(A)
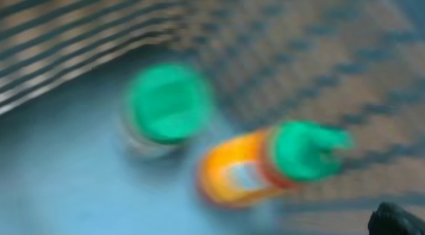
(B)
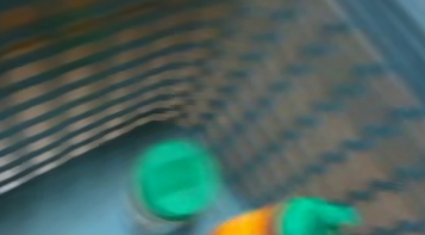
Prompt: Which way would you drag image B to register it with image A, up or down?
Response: Up

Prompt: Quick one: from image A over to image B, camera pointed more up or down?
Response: Up

